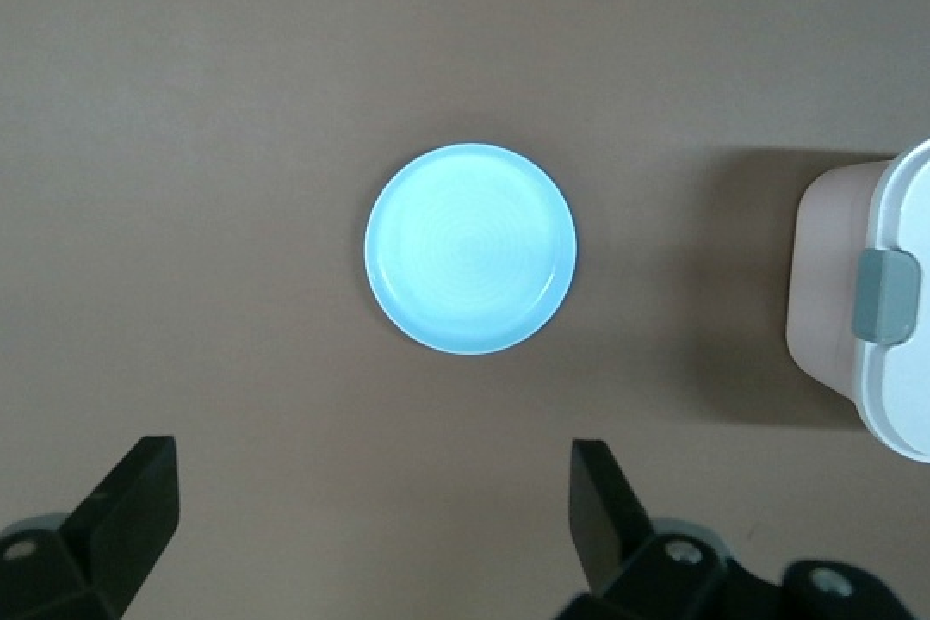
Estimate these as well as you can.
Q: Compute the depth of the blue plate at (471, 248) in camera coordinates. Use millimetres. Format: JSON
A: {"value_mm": 600}
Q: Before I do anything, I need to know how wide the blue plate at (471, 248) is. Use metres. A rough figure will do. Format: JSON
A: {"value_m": 0.19}
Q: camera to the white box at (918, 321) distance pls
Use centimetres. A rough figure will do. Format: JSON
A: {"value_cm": 46}
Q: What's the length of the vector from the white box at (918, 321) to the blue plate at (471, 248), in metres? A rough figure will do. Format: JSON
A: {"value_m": 0.33}
